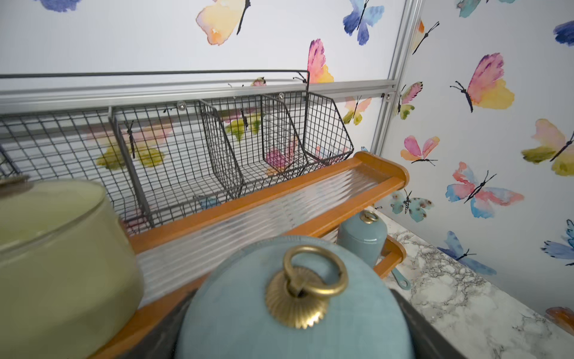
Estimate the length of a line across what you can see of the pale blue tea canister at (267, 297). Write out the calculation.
Real size ≈ 7.5 cm
Endpoints: (194, 297), (394, 297)
Size in the image = 394 − 194 = 200 px
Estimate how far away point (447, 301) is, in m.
0.483
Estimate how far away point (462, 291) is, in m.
0.505
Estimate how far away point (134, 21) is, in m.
0.267
